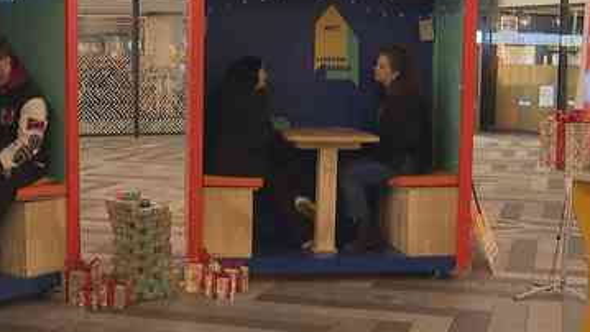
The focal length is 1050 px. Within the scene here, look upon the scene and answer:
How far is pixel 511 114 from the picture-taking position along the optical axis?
59.6ft

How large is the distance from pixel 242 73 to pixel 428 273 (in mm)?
1662

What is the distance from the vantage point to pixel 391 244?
665cm

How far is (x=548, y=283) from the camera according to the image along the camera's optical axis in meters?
6.27

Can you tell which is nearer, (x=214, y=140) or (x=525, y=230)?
(x=214, y=140)

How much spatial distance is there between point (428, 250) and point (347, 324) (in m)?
1.27

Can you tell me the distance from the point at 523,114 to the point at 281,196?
1192 cm

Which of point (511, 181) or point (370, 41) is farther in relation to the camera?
point (511, 181)

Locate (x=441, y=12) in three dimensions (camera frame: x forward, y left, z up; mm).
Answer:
(6827, -936, 988)

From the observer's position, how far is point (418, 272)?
252 inches

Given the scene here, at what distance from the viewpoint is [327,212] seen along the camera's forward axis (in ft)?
21.2

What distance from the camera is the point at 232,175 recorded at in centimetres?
622

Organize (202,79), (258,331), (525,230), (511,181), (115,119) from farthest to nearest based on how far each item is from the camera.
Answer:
(115,119), (511,181), (525,230), (202,79), (258,331)

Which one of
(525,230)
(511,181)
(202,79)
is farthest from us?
(511,181)

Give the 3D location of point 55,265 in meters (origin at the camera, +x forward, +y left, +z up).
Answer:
(5.67, 1.32, -0.55)

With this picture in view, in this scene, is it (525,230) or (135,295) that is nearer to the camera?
(135,295)

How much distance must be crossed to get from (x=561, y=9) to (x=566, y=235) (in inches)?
467

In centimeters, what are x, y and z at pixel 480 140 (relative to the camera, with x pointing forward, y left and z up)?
(1702, -296, 41)

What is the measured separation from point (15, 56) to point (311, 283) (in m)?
2.15

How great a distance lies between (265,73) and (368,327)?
6.21 feet

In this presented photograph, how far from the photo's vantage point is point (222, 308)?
552 centimetres

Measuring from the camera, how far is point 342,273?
20.9 ft

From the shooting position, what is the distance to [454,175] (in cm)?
644
